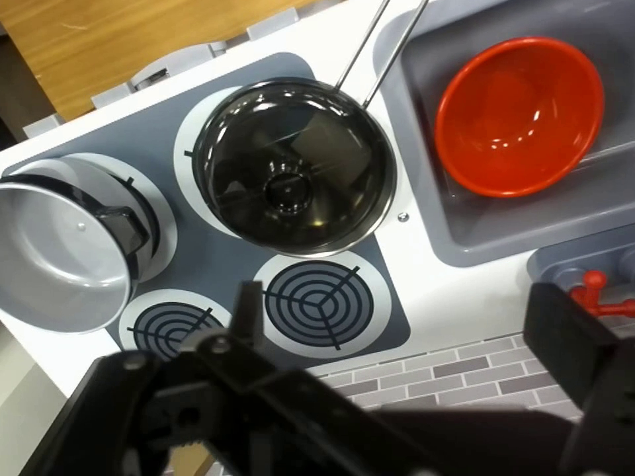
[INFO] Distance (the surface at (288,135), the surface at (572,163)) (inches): 8.1
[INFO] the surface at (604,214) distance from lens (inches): 13.7
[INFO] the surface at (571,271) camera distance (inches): 13.4
